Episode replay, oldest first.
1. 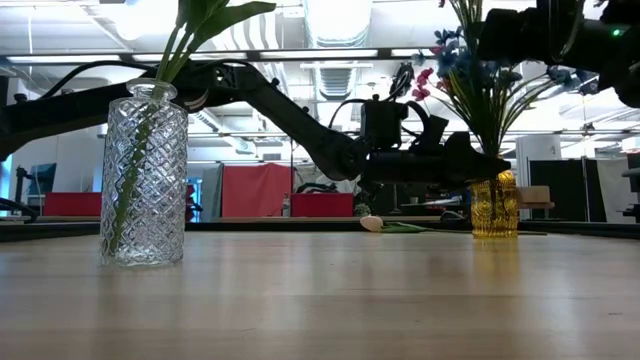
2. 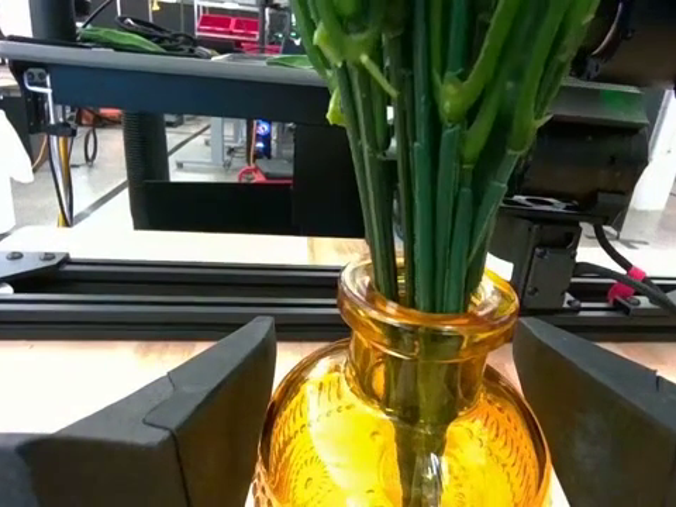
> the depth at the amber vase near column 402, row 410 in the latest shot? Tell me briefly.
Around 8 cm.
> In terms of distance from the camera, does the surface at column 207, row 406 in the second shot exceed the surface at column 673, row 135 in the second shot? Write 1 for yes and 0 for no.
0
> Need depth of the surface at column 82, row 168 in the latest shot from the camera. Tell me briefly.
The depth is 364 cm.
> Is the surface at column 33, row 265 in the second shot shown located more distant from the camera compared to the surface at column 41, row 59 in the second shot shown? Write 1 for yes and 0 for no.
0
